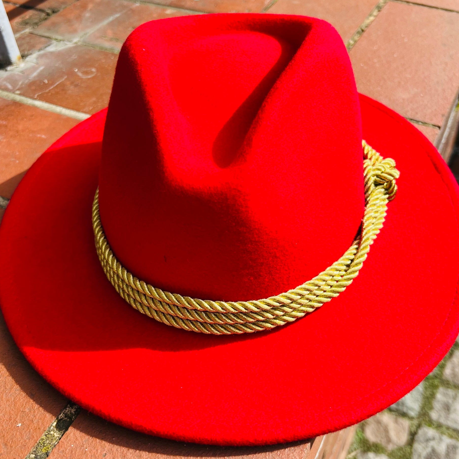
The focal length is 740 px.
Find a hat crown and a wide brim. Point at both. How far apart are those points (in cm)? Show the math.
Hat crown: pixel (231, 154), depth ≈ 45.9 cm
Wide brim: pixel (238, 367), depth ≈ 49.6 cm
Difference across the image ≈ 13.8 cm
Depth difference = 49.6 - 45.9 = 3.7 cm
Distance = √(difference across the image² + depth difference²) = √(13.8² + 3.7²) = 14.3 cm
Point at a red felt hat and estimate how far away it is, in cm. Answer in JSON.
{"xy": [234, 231], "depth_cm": 45.7}
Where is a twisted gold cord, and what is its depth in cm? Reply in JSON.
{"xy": [269, 306], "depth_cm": 49.0}
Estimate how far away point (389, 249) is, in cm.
55.1
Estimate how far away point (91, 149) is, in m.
0.648
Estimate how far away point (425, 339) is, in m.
0.507
